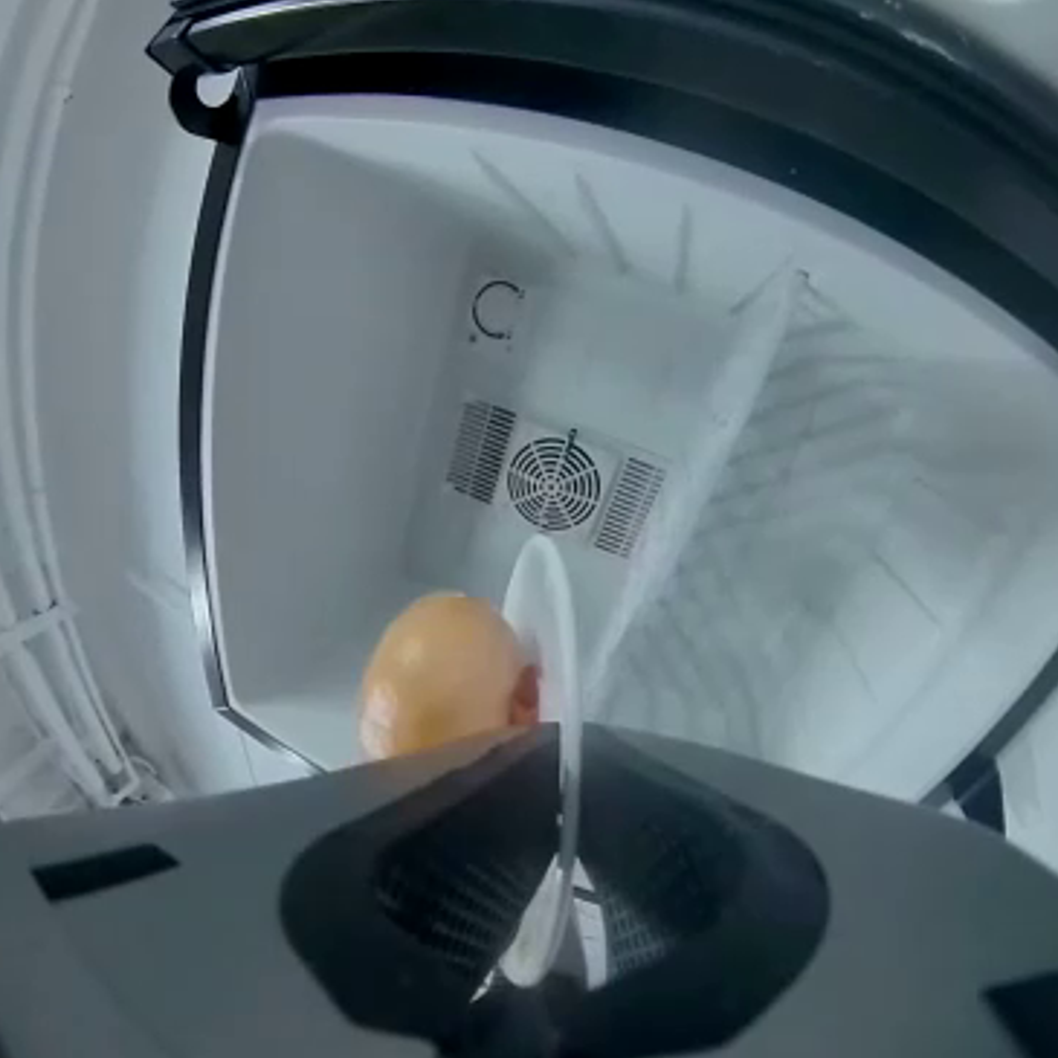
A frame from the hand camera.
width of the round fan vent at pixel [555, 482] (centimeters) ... 8.0
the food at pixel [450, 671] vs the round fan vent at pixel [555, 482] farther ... round fan vent
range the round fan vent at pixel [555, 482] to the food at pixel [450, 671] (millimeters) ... 243
